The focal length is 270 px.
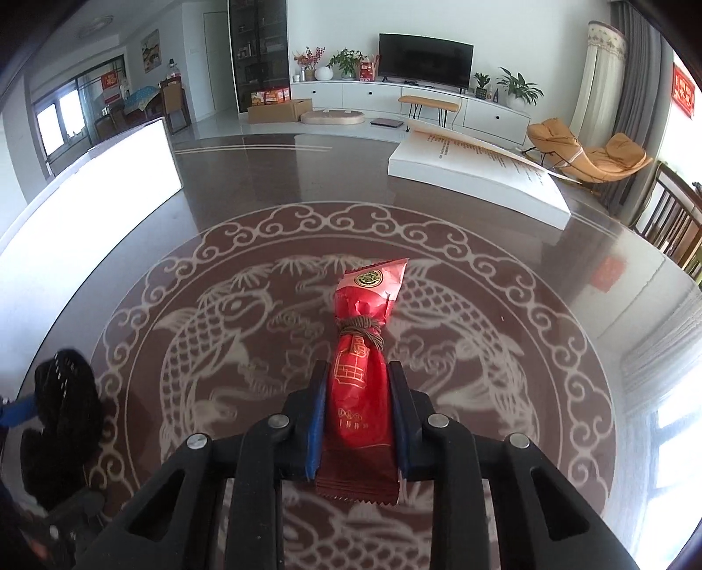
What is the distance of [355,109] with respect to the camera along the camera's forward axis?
2191 millimetres

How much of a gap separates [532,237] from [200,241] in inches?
11.41

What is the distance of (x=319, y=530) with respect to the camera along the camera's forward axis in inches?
3.17

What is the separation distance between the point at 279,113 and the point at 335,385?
9.497 ft

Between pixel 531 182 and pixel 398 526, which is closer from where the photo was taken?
pixel 398 526

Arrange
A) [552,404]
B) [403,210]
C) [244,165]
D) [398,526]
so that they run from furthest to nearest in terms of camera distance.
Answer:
[244,165] > [403,210] > [552,404] > [398,526]

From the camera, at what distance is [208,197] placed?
242mm

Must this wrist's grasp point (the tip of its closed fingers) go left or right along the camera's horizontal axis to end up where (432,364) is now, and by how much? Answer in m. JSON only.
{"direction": "right", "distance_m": 0.038}

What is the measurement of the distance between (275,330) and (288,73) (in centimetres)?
322.7

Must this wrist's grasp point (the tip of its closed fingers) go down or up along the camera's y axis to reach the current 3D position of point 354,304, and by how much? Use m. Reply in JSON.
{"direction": "up", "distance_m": 0.035}

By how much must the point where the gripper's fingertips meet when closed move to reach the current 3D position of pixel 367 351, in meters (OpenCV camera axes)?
(0.004, -0.016, -0.021)

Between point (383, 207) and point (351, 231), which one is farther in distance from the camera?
point (383, 207)

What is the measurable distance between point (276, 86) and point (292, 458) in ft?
10.927

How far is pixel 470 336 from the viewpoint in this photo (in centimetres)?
14.0

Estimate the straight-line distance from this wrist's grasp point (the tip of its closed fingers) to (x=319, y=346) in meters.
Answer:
0.025

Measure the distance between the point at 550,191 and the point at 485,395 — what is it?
0.814 ft

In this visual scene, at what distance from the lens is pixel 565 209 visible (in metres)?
0.204

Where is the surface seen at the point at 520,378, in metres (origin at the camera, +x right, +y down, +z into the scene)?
(0.089, 0.042, 0.123)

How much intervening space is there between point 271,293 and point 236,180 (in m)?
0.187

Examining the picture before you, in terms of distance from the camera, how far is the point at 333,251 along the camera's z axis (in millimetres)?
182

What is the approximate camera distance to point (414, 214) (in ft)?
0.703

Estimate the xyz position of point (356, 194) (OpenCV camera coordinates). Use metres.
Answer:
(0.001, -0.097, 0.233)

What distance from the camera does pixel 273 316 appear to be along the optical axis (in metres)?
0.148

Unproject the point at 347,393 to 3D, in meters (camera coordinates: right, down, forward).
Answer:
(-0.003, 0.034, 0.095)

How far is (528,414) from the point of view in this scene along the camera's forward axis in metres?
0.110

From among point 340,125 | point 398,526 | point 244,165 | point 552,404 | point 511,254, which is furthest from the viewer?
point 340,125

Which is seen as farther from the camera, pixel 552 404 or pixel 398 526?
pixel 552 404
